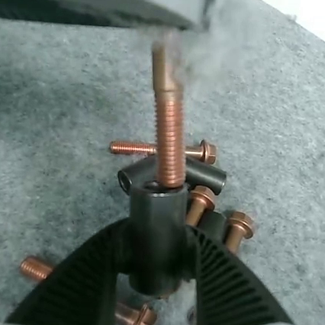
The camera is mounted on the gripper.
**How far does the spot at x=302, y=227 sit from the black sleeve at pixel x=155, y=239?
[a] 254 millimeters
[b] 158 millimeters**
[b] 158 millimeters

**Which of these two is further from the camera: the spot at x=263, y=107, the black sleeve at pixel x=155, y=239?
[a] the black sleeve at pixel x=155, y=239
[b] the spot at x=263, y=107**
[b] the spot at x=263, y=107

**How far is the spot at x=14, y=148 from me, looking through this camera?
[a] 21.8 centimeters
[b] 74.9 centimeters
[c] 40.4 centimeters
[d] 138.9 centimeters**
[a] 21.8 centimeters

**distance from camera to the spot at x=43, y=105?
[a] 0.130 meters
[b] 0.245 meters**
[b] 0.245 meters

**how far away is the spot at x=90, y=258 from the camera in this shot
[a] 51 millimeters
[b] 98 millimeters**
[b] 98 millimeters

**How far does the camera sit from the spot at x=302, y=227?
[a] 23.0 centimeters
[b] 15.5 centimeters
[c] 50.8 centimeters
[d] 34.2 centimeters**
[a] 23.0 centimeters

